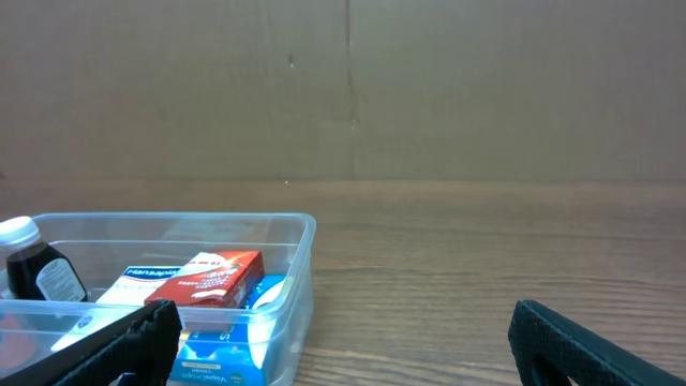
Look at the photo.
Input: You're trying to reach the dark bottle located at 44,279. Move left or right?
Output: left
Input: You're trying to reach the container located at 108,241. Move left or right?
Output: left
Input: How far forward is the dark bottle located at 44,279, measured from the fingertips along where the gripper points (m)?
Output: approx. 0.19 metres
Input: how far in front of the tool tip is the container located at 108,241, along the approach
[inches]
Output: approx. 10 inches
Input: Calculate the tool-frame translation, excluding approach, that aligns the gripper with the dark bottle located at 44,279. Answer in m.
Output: left 0.29 metres / down 0.14 metres
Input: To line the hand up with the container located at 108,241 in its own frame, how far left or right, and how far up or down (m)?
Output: left 0.26 metres / down 0.14 metres
